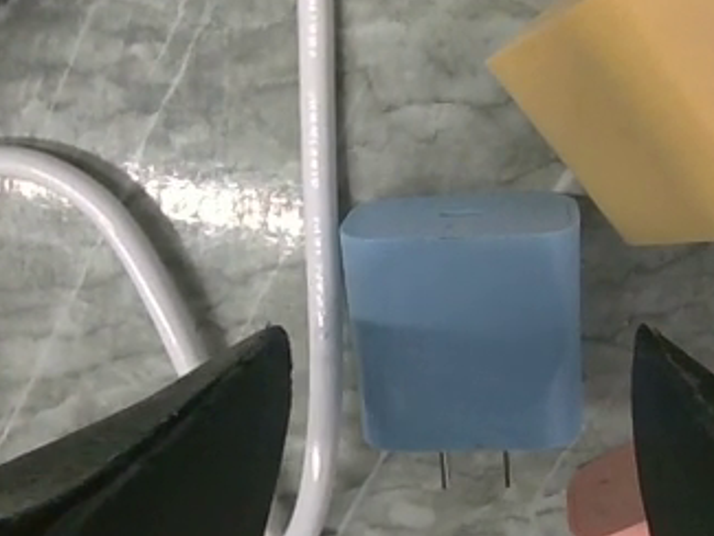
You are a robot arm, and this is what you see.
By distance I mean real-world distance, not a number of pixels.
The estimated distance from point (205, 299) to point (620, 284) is 0.086 m.
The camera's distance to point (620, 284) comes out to 0.169 m.
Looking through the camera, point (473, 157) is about 0.167 m away.
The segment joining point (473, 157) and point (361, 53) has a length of 0.029 m.
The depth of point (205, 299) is 0.188 m.
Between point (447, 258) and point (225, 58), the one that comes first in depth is point (447, 258).
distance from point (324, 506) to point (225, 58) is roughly 0.090 m
